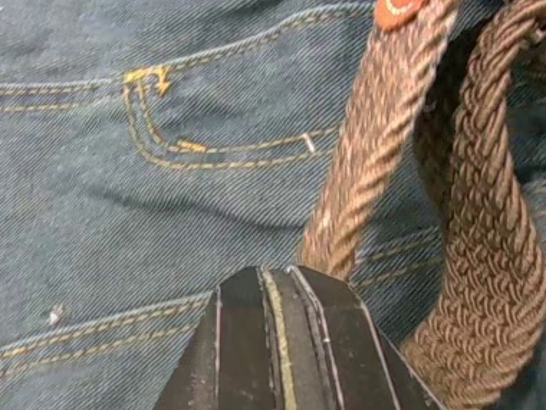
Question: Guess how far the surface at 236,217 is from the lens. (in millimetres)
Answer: 156

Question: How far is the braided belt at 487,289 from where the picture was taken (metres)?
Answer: 0.111

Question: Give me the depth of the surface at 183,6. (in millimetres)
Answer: 177

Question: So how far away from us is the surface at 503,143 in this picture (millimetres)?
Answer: 106

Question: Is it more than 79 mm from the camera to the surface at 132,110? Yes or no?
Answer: Yes.

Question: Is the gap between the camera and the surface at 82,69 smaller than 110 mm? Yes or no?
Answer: No.

